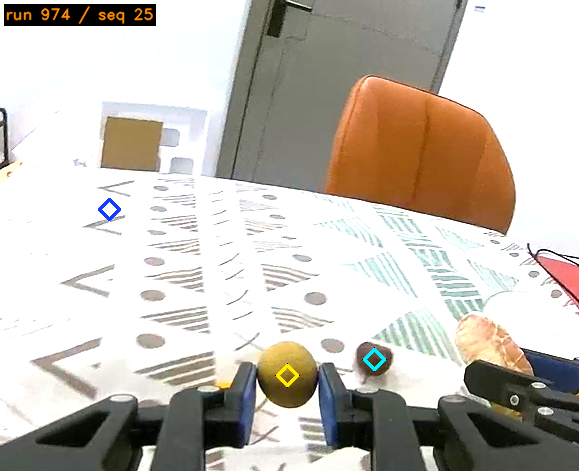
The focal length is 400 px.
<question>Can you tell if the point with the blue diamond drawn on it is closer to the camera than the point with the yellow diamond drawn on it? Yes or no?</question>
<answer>no</answer>
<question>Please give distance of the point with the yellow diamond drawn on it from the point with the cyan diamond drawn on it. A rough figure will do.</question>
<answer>About 14 cm, straight-line.</answer>
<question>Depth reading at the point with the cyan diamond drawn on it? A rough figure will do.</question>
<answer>I'd estimate 26 cm.</answer>
